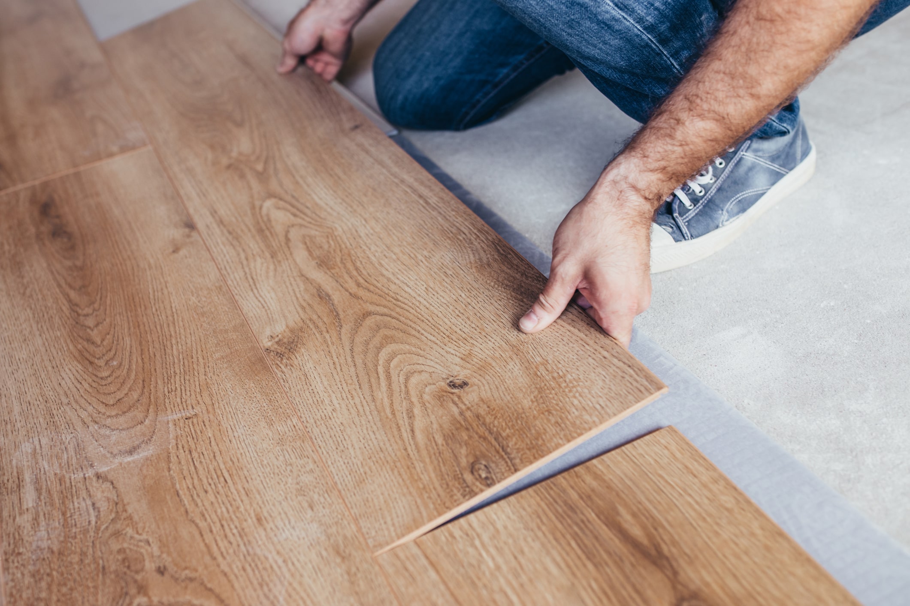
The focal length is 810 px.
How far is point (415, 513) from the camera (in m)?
0.664
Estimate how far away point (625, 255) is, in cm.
71.5
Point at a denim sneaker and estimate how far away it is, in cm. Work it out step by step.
Location: (729, 198)
Opposite edges: (651, 256), (807, 138)
Apparent size = sqrt((807 - 651)**2 + (256 - 138)**2) = 196 px
Real size ~ 22.2 cm
Depth = focal length * real size / apparent size = 810 * 22.2 / 196 = 91.7 cm
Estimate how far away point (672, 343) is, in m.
0.838
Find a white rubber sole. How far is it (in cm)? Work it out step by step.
Location: (733, 227)
Opposite edges: (652, 273), (814, 167)
Apparent size = sqrt((814 - 652)**2 + (273 - 167)**2) = 194 px
Real size ~ 21.8 cm
Depth = focal length * real size / apparent size = 810 * 21.8 / 194 = 91.0 cm
